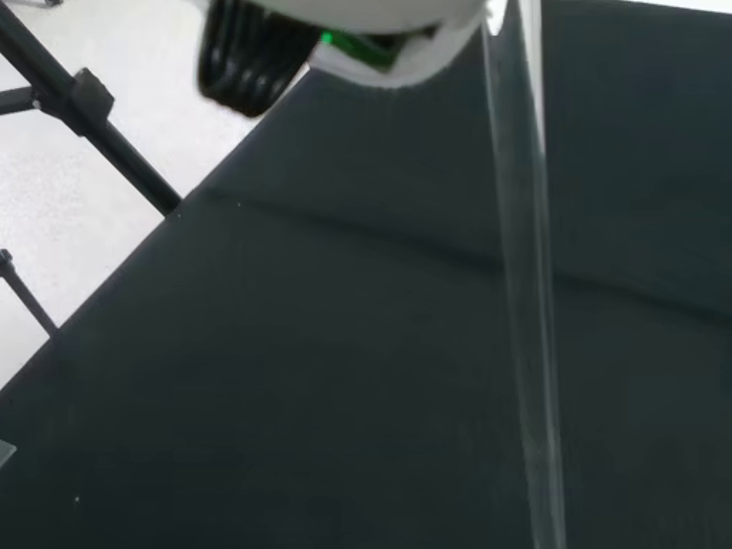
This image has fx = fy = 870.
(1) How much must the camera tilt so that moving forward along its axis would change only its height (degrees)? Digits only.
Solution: 46
